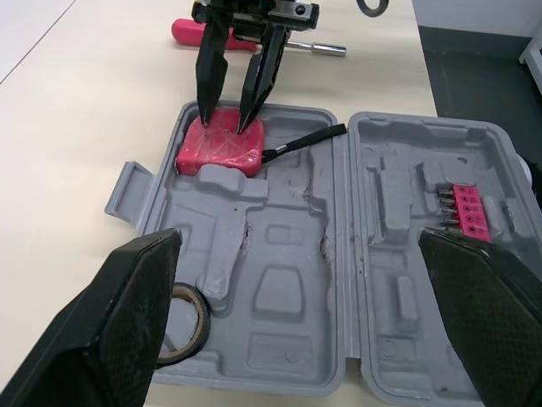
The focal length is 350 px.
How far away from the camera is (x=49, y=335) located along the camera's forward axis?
0.187 feet

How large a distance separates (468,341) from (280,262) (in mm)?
140

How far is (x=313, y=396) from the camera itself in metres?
0.155

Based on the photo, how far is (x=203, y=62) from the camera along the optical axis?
0.781ft

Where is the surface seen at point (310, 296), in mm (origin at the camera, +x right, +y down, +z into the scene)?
(23, 54, 198)

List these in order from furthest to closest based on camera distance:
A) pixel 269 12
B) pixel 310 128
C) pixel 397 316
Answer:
pixel 310 128
pixel 269 12
pixel 397 316

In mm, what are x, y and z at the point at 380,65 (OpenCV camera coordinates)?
(108, -137, 341)

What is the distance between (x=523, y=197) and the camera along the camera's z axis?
22.2cm

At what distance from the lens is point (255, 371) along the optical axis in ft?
0.575

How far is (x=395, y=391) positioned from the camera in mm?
156

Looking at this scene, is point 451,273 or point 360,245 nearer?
point 451,273

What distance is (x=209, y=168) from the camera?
0.767ft

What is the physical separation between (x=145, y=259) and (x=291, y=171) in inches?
7.21

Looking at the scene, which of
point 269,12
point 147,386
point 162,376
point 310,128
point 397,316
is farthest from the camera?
point 310,128

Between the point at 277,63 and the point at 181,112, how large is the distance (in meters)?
0.081

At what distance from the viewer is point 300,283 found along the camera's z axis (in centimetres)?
20.2

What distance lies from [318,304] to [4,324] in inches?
7.04

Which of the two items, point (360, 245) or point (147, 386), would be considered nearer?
point (147, 386)

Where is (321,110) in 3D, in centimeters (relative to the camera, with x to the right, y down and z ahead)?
(3.9, -7.1, 26.6)

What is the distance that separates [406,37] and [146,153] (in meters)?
0.300

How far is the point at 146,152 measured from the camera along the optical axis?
0.890 ft

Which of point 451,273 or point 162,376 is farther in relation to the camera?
point 162,376

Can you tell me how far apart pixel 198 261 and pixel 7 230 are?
13.6 cm
